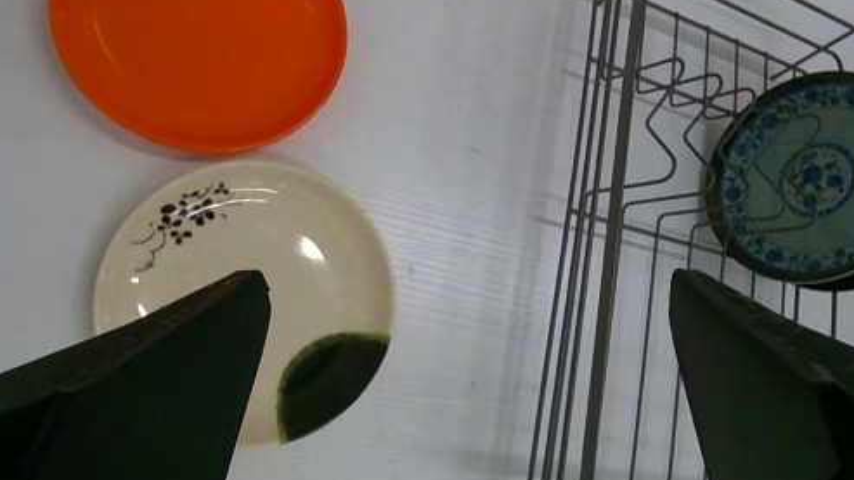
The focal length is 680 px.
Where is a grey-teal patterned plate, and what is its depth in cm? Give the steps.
Location: (821, 170)
Edge pixels: (798, 283), (840, 74)
Size in pixels = sqrt((840 - 798)^2 + (283 - 74)^2) = 213 px
Real size ≈ 14.7 cm
Depth = focal length * real size / size in pixels = 680 * 14.7 / 213 = 46.9 cm
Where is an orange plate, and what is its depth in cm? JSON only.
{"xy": [198, 18], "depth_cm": 37.9}
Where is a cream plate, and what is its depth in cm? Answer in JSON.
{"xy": [279, 219], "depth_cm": 38.0}
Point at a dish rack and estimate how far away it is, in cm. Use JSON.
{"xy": [718, 6], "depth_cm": 55.3}
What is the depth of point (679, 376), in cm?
47.9
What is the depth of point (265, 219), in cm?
37.7
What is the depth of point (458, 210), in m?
0.430
